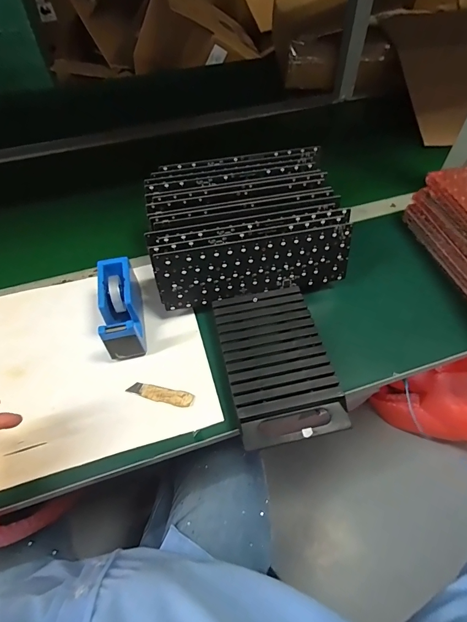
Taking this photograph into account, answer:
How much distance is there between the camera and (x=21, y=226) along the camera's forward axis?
896 mm

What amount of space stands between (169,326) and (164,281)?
7.8cm

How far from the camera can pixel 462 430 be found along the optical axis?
107.2 cm

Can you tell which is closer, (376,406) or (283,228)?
(283,228)

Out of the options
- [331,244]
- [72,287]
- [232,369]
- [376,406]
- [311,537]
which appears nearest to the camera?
[232,369]

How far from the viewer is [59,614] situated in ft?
0.81

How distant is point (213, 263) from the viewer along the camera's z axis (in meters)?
0.49

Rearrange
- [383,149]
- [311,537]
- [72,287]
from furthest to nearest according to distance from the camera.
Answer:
[311,537] > [383,149] > [72,287]

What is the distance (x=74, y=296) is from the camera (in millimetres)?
578

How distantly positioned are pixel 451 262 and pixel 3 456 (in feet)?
2.33

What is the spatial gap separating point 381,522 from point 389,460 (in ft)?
0.58

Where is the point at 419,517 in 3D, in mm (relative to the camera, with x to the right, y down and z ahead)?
(544, 602, 1027)

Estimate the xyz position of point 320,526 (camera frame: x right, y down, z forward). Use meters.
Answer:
(0.253, 0.629, 1.027)

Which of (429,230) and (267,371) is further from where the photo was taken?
(429,230)

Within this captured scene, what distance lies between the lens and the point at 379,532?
3.377 feet

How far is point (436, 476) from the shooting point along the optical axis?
1059 millimetres

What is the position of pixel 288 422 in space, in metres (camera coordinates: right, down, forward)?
(0.067, 0.137, 0.433)

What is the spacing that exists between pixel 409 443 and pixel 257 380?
89.3cm

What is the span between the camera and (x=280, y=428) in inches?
16.89

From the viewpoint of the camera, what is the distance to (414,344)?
1.815ft

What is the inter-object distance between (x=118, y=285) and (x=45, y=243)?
1.989ft

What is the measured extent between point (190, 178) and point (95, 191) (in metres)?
0.51

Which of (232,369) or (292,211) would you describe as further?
(292,211)
